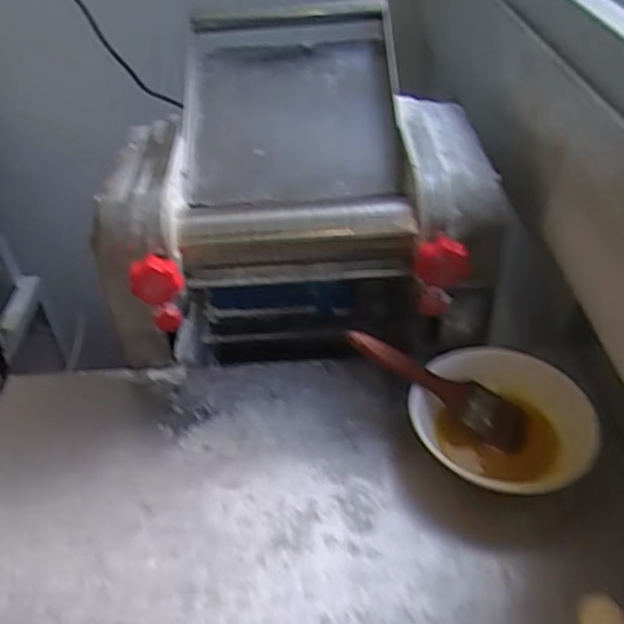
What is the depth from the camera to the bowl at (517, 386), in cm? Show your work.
Edges: (410, 421), (599, 421)
Real span across the line of sight: about 16.4 cm
Span in the image = 599 - 410 = 189 px
Focal length: about 640 px
Depth = focal length * real span / span in the image = 640 * 16.4 / 189 = 55.5 cm
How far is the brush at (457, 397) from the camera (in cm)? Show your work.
Edges: (346, 335), (524, 438)
Real span across the line of sight: about 18.3 cm
Span in the image = sqrt((524 - 346)^2 + (438 - 335)^2) = 206 px
Depth = focal length * real span / span in the image = 640 * 18.3 / 206 = 56.9 cm
